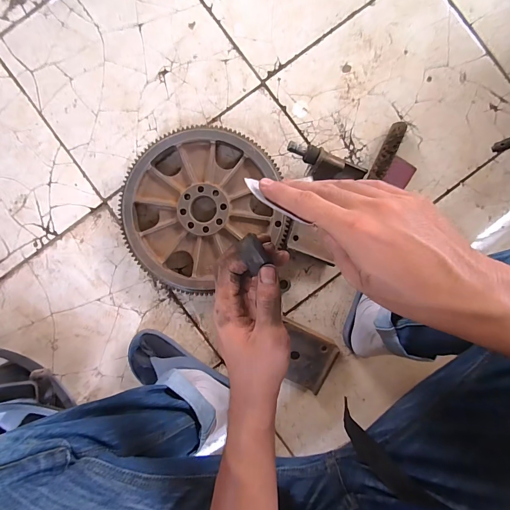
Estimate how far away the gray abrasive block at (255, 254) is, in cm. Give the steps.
Edge pixels: (243, 237), (262, 267)
Physical size ≈ 2.9 cm
Size in the image = √((262 − 243)² + (267 − 237)²) = 36 px
Focal length ≈ 330 px
Distance = focal length × physical size / size in the image = 330 × 2.9 / 36 = 26.6 cm
